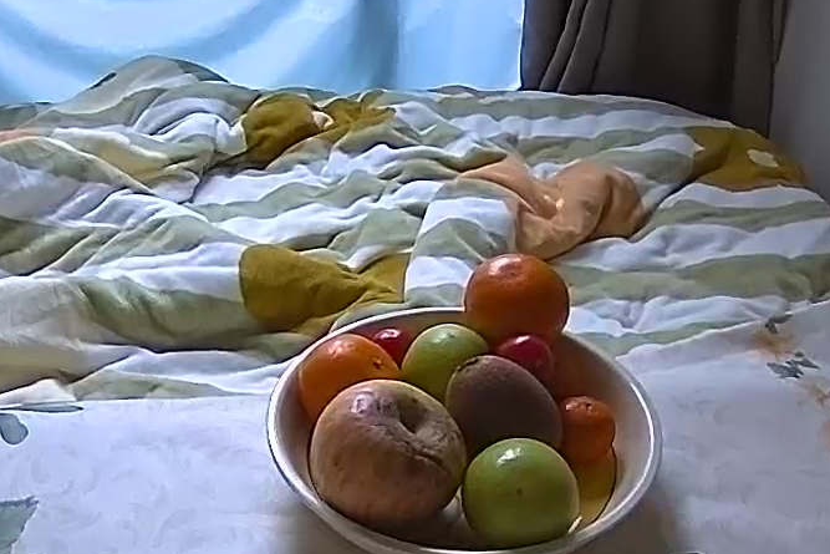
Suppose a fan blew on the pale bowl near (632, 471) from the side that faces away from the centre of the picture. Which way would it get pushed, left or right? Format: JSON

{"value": "left"}

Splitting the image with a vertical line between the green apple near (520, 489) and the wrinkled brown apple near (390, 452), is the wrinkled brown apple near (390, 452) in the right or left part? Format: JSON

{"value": "left"}

